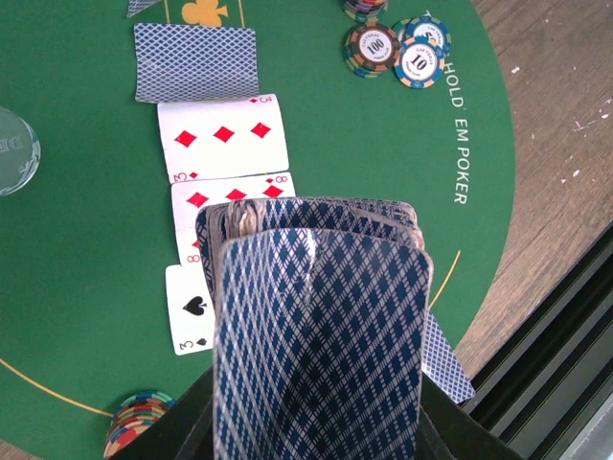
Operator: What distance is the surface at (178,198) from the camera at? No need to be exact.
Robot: 257 millimetres
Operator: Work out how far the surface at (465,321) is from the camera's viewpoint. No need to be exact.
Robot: 293 millimetres
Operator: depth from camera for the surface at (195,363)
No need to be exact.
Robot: 255 millimetres
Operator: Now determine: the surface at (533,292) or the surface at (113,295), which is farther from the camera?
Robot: the surface at (533,292)
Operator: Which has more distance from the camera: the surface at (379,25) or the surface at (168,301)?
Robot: the surface at (379,25)
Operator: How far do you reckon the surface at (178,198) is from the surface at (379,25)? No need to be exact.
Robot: 205 millimetres
